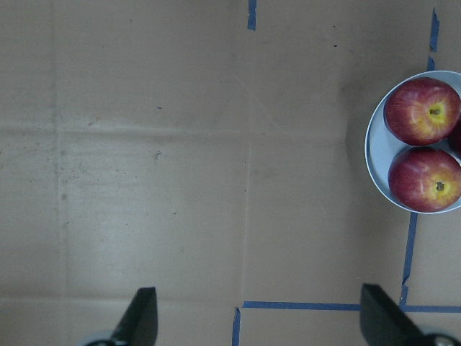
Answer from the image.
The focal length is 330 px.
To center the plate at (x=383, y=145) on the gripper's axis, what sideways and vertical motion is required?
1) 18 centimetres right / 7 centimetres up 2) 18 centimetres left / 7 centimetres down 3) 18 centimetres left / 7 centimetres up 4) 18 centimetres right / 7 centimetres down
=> 1
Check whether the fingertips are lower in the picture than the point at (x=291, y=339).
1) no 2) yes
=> 1
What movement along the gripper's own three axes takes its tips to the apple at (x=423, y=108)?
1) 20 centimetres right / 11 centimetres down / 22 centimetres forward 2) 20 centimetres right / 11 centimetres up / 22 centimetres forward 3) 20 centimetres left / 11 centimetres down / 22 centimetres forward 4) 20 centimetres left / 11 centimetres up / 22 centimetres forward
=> 2
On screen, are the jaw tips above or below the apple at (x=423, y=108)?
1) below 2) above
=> 1
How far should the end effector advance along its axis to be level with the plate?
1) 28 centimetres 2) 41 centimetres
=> 1
